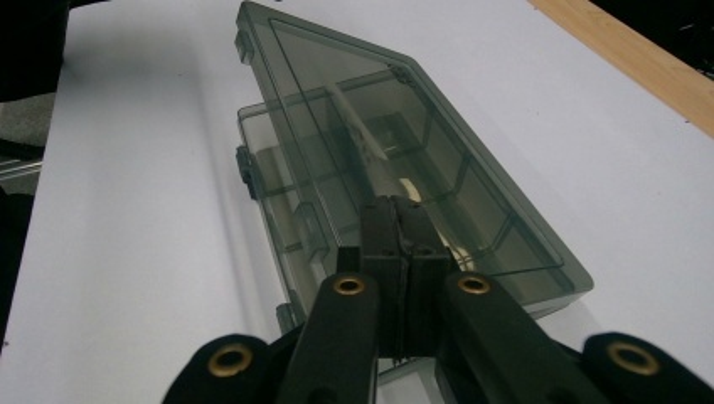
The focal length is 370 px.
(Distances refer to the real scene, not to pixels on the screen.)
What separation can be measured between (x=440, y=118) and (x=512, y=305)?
0.201 meters

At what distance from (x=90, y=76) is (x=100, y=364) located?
0.284 m

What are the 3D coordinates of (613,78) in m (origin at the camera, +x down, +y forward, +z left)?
(-0.113, 0.332, -0.235)

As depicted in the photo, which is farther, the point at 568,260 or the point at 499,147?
the point at 499,147

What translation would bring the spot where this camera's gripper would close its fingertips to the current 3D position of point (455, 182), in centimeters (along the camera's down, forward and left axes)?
(-2.0, 14.1, -6.0)

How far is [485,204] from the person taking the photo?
0.227 meters

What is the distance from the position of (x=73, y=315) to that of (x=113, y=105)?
197mm

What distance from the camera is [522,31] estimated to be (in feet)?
1.252

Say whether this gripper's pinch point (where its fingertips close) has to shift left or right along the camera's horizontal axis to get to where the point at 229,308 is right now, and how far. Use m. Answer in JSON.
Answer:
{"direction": "left", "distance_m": 0.083}

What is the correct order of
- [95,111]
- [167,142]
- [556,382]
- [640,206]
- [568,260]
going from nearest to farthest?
1. [556,382]
2. [568,260]
3. [640,206]
4. [167,142]
5. [95,111]

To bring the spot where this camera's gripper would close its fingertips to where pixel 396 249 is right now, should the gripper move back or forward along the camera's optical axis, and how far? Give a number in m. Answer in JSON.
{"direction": "back", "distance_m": 0.031}

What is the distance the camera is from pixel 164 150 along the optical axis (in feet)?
0.954

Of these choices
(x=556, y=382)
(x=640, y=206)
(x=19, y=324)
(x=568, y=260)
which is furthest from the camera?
(x=640, y=206)

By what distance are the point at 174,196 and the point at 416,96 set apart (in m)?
0.190

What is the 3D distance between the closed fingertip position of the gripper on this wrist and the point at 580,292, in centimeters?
11.9

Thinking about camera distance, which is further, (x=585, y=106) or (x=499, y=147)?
(x=585, y=106)

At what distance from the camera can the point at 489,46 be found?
36.7cm

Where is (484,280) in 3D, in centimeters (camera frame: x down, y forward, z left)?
(1.5, 7.2, -2.5)

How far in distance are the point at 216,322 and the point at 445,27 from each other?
14.03 inches

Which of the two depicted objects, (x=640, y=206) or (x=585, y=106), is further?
(x=585, y=106)

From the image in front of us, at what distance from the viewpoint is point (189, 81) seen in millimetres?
342

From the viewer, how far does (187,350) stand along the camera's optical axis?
7.87 inches

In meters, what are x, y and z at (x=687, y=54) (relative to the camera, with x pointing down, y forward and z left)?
(-0.525, 1.301, -1.183)

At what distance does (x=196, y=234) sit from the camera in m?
0.244

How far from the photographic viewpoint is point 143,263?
0.756 feet

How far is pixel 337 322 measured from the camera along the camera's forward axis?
6.1 cm

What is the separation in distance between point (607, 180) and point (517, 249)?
11.5cm
